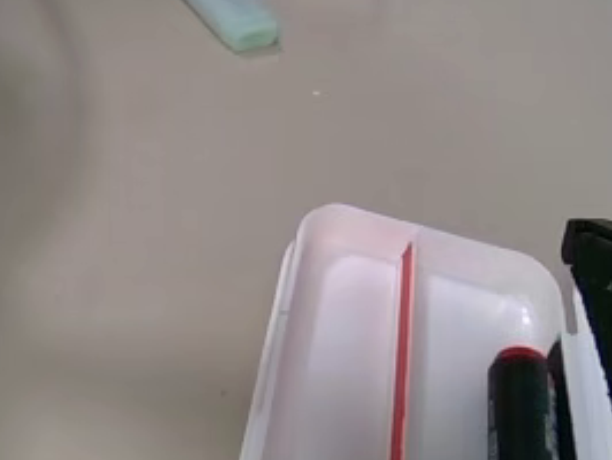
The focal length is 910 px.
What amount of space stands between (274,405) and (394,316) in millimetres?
55

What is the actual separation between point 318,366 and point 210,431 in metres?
0.041

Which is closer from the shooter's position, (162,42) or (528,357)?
(528,357)

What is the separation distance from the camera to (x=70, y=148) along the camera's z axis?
1.092ft

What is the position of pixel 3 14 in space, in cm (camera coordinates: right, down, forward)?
(-13.5, -9.6, 38.9)

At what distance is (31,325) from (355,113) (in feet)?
0.581

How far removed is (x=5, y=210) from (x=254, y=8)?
17.3 cm

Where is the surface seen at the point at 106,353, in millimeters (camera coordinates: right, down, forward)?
(-59, 37, 268)

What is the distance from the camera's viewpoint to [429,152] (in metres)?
0.379

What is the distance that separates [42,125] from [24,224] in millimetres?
56

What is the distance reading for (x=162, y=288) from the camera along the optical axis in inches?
11.47

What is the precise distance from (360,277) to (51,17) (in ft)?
0.633

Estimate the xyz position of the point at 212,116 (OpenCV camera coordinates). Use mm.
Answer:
(-38, -46, 367)

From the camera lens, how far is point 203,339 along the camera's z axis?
0.280 metres

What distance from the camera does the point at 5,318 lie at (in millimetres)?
268

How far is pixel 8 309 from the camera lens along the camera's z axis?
0.272m

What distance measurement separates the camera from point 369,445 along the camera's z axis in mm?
261

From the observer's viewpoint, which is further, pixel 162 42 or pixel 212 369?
pixel 162 42

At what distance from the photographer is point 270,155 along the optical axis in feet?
1.168

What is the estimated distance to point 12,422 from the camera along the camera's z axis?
0.244 meters
